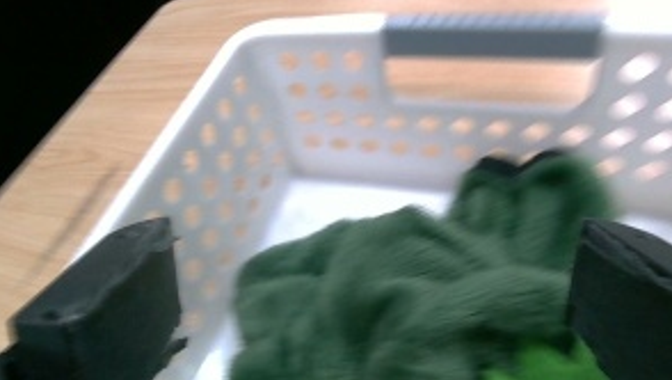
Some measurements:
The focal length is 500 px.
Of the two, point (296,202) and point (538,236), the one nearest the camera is point (538,236).
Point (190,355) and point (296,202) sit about 9.0 cm from each other.
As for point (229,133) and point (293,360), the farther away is point (229,133).
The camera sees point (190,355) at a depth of 19.9 cm.
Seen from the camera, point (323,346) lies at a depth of 15.0 cm.
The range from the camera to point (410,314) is 13.7 cm.
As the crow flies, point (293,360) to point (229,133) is 10.1 cm.
